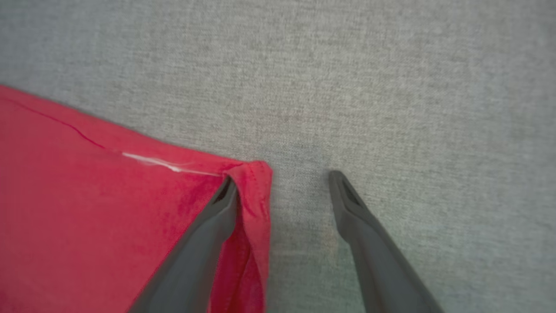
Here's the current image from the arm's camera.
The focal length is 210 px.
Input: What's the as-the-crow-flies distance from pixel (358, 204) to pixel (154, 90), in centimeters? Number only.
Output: 10.7
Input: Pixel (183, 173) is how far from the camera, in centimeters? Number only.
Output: 10.0
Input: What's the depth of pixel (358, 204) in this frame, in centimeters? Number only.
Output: 8.2
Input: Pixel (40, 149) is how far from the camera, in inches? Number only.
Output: 4.2
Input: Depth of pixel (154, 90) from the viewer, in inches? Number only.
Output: 4.1
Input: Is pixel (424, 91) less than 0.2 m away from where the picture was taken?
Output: yep
